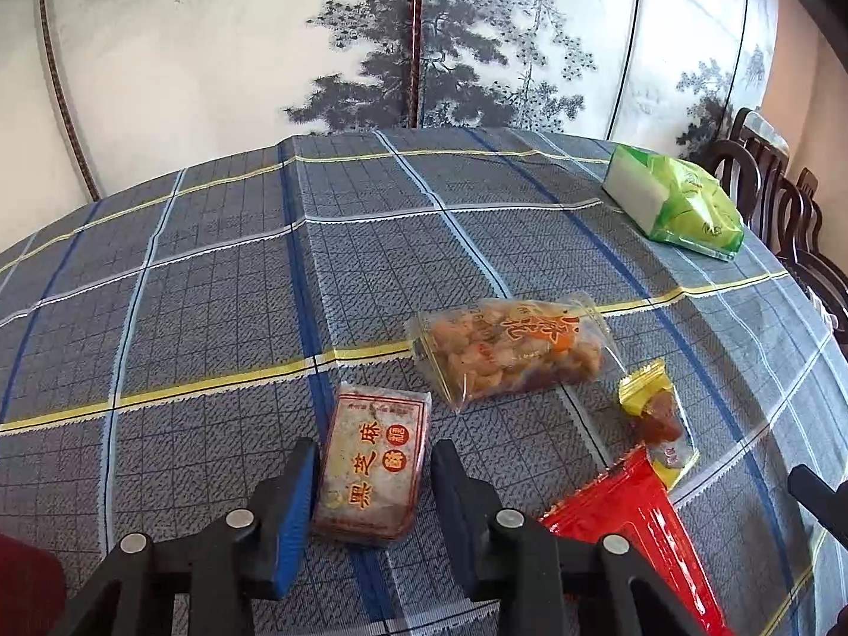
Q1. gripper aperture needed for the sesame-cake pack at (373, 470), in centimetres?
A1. about 3.1 centimetres

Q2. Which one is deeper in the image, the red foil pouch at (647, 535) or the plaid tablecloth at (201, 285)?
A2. the plaid tablecloth

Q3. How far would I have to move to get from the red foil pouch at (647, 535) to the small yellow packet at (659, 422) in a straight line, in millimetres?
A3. about 47 millimetres

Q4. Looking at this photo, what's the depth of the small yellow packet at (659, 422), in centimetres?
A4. about 11.5 centimetres

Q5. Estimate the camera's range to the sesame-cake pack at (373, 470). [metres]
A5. about 0.108 metres

